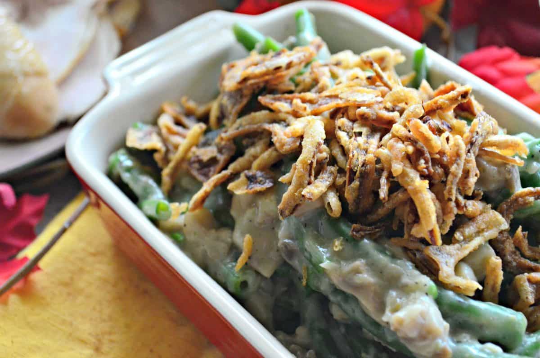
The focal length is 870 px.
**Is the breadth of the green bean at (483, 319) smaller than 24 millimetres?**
Yes.

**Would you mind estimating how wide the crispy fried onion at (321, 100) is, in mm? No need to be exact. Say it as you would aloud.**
Six millimetres.

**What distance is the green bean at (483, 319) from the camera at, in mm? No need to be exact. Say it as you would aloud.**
Two hundred forty-five millimetres.

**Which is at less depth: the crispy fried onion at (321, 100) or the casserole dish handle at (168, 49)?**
The crispy fried onion.

